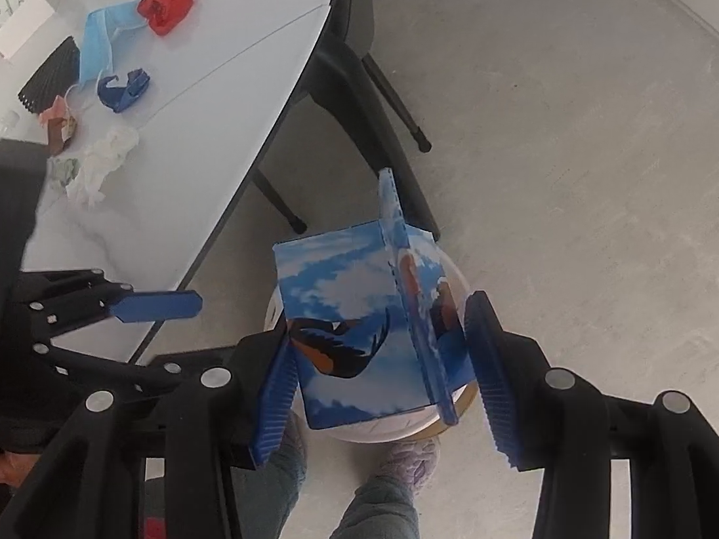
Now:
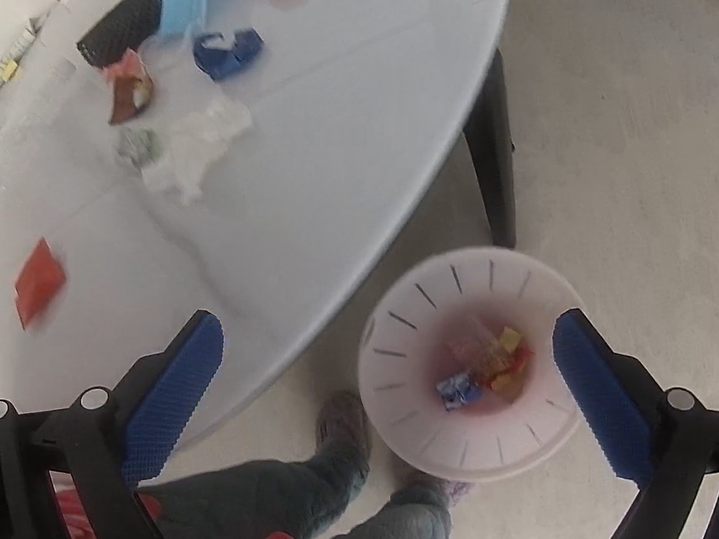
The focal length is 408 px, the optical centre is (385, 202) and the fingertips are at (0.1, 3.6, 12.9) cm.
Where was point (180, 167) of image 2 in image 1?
[88, 179]
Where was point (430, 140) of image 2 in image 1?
[256, 139]
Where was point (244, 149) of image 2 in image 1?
[137, 162]
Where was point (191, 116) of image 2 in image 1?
[98, 142]
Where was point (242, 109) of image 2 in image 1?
[132, 132]
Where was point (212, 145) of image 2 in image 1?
[112, 161]
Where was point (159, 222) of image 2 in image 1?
[80, 226]
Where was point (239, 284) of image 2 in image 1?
[132, 261]
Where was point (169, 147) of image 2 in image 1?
[81, 167]
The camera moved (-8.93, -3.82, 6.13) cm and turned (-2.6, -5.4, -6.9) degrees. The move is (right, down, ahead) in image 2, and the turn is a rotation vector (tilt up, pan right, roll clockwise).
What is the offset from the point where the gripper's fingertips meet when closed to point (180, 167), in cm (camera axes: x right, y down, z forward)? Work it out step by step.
Same point in image 1: (88, 179)
Lens distortion: too large to triangulate
Depth by eye ≈ 25.8 cm
Right of the camera ≈ -14.3 cm
Down from the camera ≈ -2.5 cm
From the fingertips = (right, down, depth) − fingertips = (-14.3, -2.5, 25.8) − (0.1, 3.6, 12.9) = (-14.4, -6.1, 12.9) cm
Between the fingers? no
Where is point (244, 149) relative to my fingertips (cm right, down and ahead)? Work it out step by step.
Same point in image 1: (137, 162)
Lens distortion: too large to triangulate
Depth by eye ≈ 27.2 cm
Right of the camera ≈ -9.9 cm
Down from the camera ≈ -3.7 cm
From the fingertips = (right, down, depth) − fingertips = (-9.9, -3.7, 27.2) − (0.1, 3.6, 12.9) = (-10.0, -7.3, 14.3) cm
Between the fingers? no
